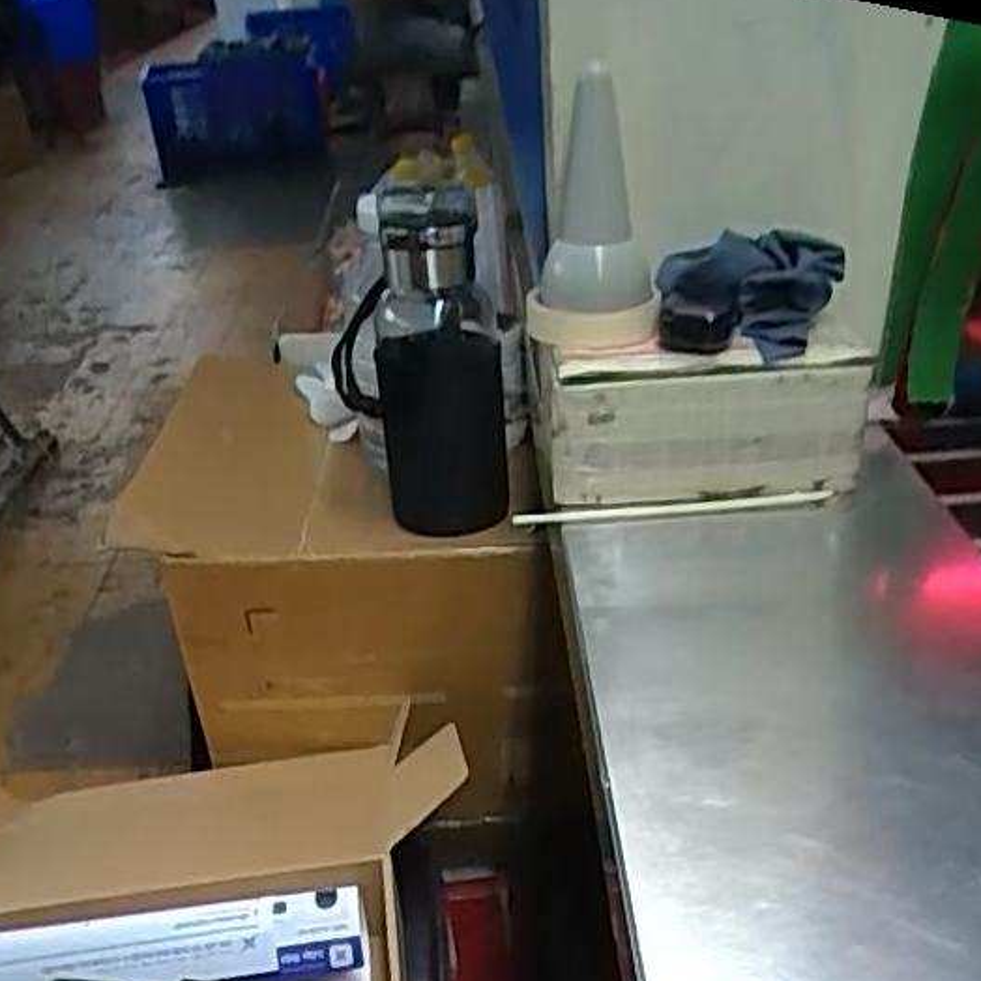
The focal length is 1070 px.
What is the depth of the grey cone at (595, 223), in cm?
66.3
